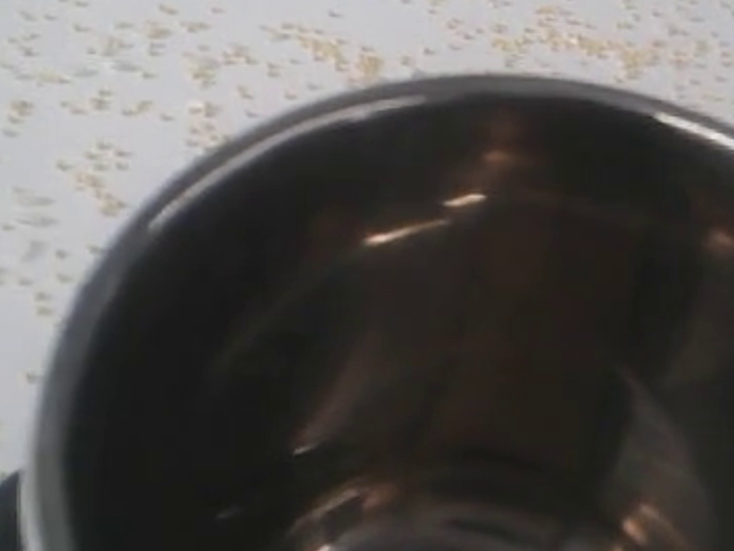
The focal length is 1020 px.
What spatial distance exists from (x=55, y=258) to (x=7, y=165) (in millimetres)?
26

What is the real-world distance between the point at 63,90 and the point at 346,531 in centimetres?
12.0

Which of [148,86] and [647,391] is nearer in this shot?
[647,391]

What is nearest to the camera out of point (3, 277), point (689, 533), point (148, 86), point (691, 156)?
point (691, 156)

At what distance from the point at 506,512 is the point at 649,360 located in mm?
35

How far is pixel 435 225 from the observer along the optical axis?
0.10 metres

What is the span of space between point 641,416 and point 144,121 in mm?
128

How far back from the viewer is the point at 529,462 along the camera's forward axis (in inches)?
5.01

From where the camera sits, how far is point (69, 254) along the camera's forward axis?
184 millimetres

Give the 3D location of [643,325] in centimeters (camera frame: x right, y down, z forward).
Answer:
(2.9, 0.5, 10.7)

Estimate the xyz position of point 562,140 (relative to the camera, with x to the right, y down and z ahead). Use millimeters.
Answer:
(19, -13, 95)

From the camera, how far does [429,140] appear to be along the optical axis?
9.5 cm

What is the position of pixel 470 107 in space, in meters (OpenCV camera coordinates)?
(0.010, -0.016, 0.093)

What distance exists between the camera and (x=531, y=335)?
11.3 cm

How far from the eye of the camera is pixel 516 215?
0.10 m

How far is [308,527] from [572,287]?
47mm

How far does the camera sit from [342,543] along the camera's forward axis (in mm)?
134

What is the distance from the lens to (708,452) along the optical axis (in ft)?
0.36

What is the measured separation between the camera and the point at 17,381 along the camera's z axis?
16.7 cm

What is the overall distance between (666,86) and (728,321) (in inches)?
5.24

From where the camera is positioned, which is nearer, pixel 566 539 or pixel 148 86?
pixel 566 539

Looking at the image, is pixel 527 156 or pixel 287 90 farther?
pixel 287 90

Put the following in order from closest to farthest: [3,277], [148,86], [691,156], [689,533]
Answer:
[691,156] → [689,533] → [3,277] → [148,86]
